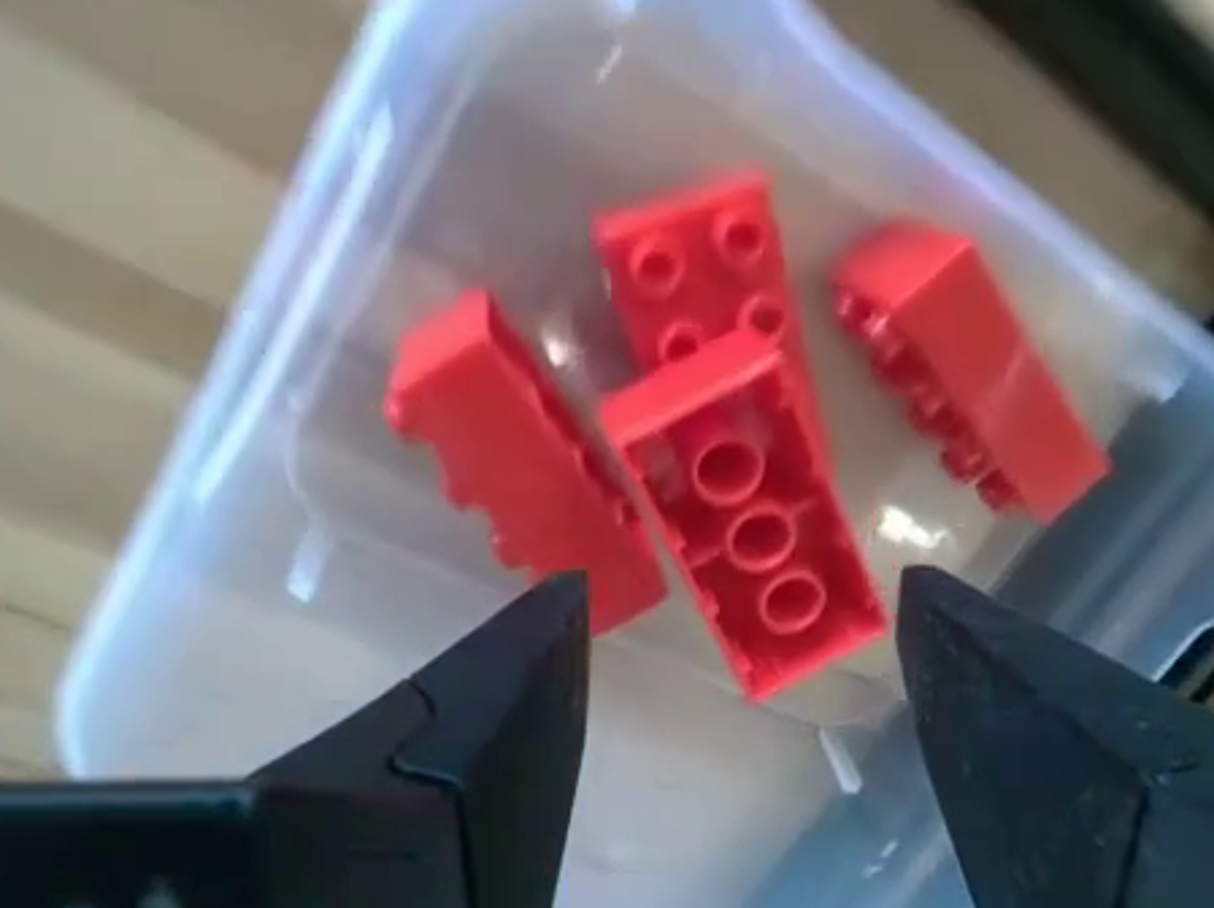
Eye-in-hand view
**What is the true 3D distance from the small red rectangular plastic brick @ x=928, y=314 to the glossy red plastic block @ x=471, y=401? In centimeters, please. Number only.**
8.4

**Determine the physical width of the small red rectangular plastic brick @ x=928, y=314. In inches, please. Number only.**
1.1

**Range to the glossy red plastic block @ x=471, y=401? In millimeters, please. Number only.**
151

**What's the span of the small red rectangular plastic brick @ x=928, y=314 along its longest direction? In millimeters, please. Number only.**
71

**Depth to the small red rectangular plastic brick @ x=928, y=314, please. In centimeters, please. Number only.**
16.2

